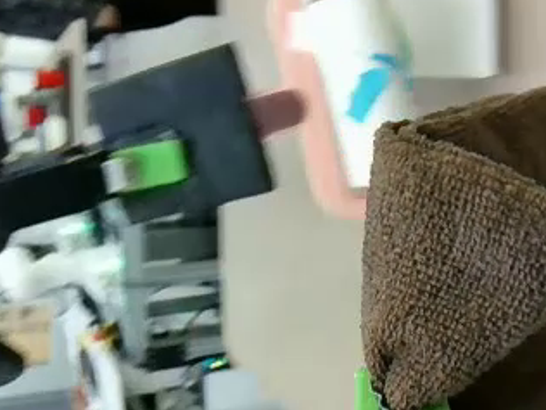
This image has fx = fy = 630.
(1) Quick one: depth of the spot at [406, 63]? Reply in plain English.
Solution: Roughly 28.7 cm.
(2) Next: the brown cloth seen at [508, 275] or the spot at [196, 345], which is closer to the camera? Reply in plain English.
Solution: I'd say the brown cloth seen at [508, 275].
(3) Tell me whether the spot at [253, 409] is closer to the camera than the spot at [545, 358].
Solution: no
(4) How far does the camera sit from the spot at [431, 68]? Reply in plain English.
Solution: The camera is 33.9 cm from the spot at [431, 68].
